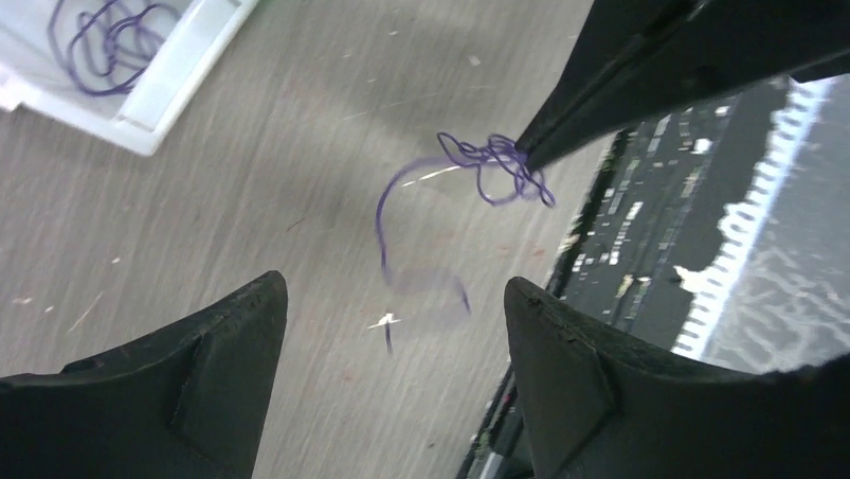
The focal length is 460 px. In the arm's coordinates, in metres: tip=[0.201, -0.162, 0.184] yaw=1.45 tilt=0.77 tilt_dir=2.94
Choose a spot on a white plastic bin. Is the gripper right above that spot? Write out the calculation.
White plastic bin: at (6, 65)
Going straight down, the gripper lands at: (378, 227)
Gap right in the image ≈ -0.180 m
Gap up in the image ≈ 0.088 m
Image right, in the arm's axes = (cos(yaw), sin(yaw)) = (cos(1.45), sin(1.45)) = (0.121, 0.993)
Image up, in the arm's axes = (-sin(yaw), cos(yaw)) = (-0.993, 0.121)
Move = gap right × image right + gap up × image up = -0.180 × (0.121, 0.993) + 0.088 × (-0.993, 0.121) = (-0.109, -0.168) m
Target = tip + move = (0.201, -0.162) + (-0.109, -0.168) = (0.092, -0.330) m
Length of the move = √((-0.109)² + (-0.168)²) = 0.200 m
Lined up (within 0.02 m)? 0.200 ≥ 0.02, so no
